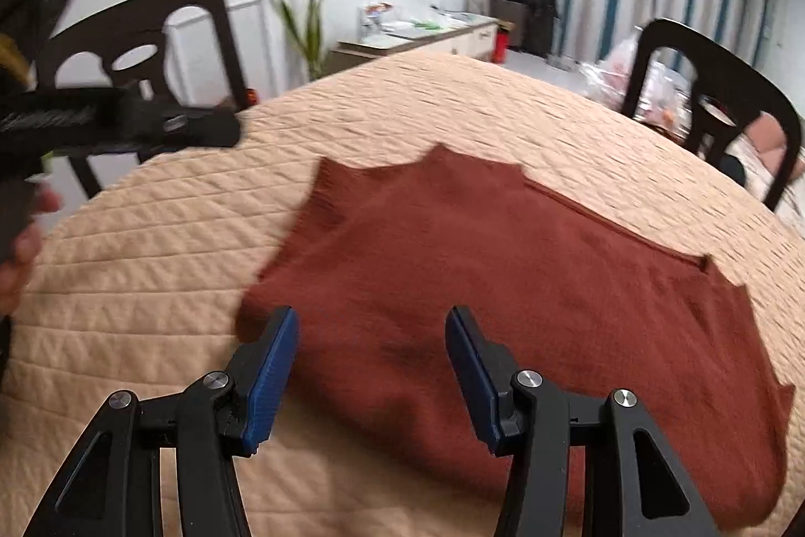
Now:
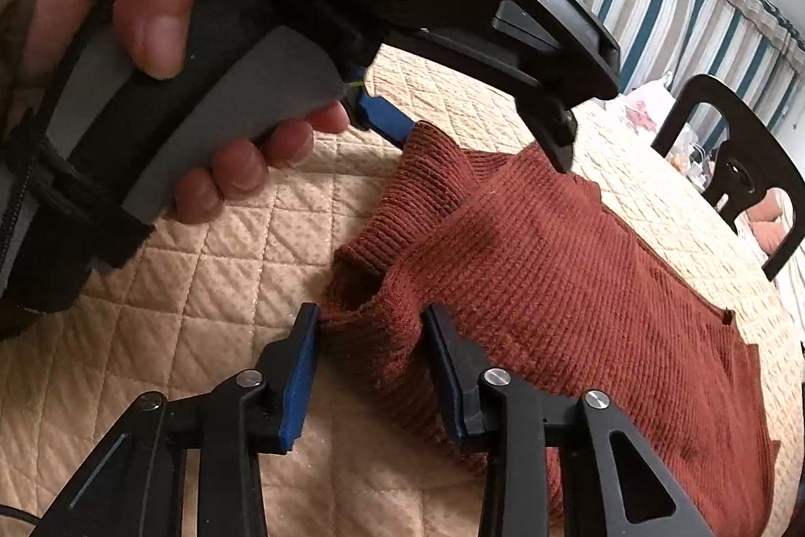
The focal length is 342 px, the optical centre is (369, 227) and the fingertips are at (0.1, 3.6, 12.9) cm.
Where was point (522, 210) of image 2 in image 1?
[411, 211]
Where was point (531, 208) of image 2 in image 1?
[422, 207]
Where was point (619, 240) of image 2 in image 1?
[538, 213]
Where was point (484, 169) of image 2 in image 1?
[385, 181]
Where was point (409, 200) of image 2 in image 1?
[305, 226]
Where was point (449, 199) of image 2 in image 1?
[336, 218]
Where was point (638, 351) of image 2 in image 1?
[542, 319]
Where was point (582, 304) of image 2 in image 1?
[470, 285]
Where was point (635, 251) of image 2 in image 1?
[560, 220]
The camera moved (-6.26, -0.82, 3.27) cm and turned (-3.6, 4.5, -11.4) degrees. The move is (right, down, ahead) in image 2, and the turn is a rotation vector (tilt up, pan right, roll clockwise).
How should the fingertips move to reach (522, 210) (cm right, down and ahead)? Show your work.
In image 1: (411, 211)
Lens distortion: too large to triangulate
Depth by eye ~ 15.1 cm
Right of the camera ~ 7.3 cm
Down from the camera ~ -0.8 cm
From the fingertips = (right, down, depth) - fingertips = (7.3, -0.8, 15.1) - (0.1, 3.6, 12.9) = (7.2, -4.4, 2.2) cm
If I closed now, would that point be between the fingertips? no
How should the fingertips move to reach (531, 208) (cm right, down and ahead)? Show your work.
In image 1: (422, 207)
Lens distortion: too large to triangulate
Depth by eye ~ 15.5 cm
Right of the camera ~ 8.0 cm
Down from the camera ~ -0.9 cm
From the fingertips = (right, down, depth) - fingertips = (8.0, -0.9, 15.5) - (0.1, 3.6, 12.9) = (7.9, -4.5, 2.6) cm
If I closed now, would that point be between the fingertips? no
